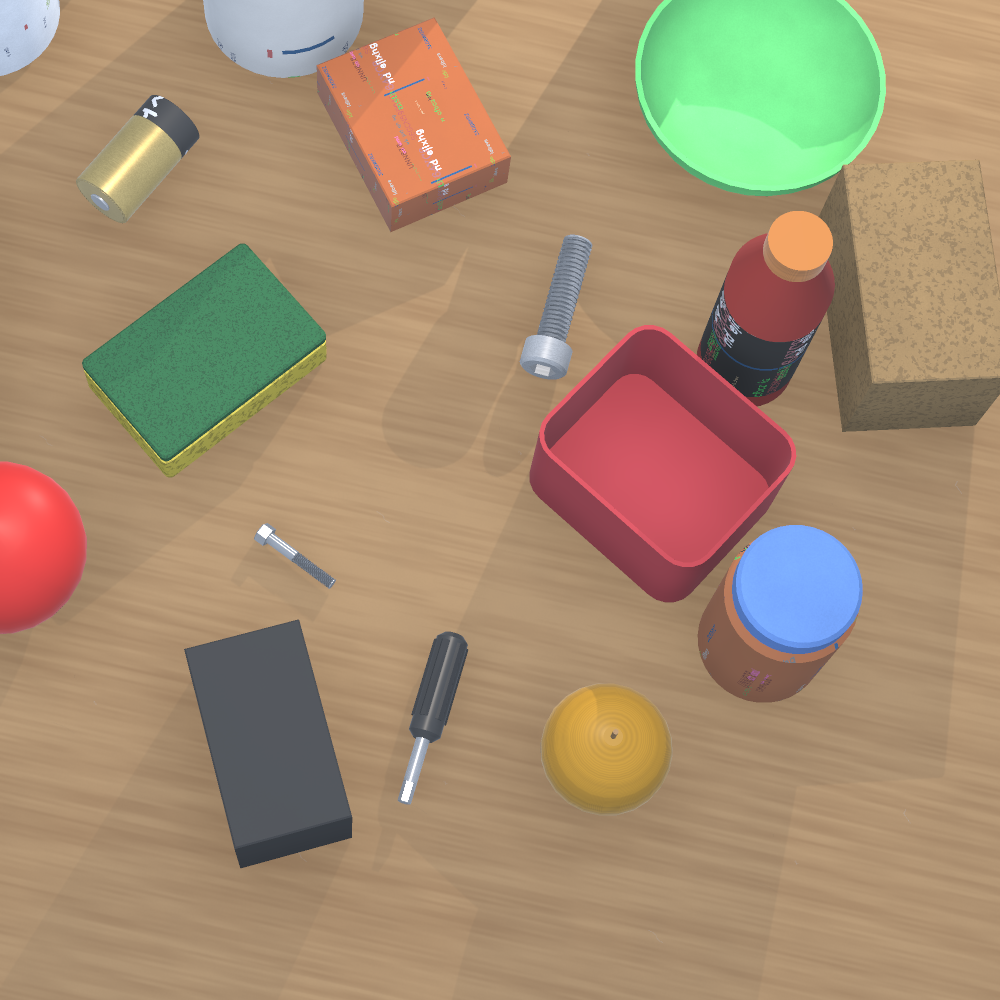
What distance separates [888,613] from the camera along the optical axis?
1.108 meters

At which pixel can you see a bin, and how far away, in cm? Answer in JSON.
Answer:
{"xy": [659, 462], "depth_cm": 112.2}

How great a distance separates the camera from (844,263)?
1114mm

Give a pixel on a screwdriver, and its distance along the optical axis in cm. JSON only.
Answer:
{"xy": [433, 703], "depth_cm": 106.1}

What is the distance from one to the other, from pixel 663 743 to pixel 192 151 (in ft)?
1.327

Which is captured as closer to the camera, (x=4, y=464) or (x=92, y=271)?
(x=4, y=464)

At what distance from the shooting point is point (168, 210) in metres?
1.151

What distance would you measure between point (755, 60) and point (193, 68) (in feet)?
0.997

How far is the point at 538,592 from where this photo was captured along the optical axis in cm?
110.0

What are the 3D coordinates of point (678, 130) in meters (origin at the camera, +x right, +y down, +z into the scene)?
(0.095, -0.198, 1.176)

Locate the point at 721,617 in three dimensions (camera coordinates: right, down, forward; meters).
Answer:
(0.103, 0.055, 1.025)

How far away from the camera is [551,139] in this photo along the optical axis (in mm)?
1179

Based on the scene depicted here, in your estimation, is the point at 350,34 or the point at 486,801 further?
the point at 350,34

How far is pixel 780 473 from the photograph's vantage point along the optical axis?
1.092m

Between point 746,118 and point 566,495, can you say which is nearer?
point 566,495

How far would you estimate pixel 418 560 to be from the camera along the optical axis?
3.611ft

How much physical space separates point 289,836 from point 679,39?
0.481 meters

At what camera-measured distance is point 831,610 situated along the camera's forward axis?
99.5 centimetres

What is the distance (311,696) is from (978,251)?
398mm
